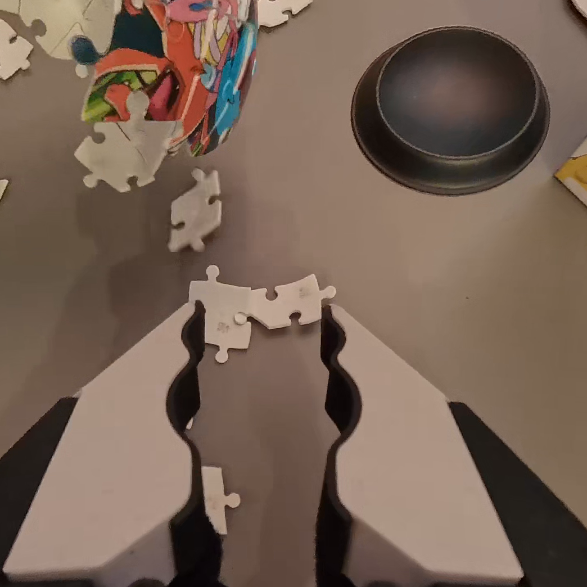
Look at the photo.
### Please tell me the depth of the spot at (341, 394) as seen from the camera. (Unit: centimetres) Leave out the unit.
10.3

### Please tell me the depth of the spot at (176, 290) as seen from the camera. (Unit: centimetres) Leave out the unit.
21.1

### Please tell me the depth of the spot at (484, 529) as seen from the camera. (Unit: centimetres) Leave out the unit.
6.6

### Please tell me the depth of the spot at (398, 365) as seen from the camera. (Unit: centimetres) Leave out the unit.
10.5

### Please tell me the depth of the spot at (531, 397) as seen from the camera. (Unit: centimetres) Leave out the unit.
18.8

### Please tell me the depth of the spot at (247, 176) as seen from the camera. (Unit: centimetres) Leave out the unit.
23.2

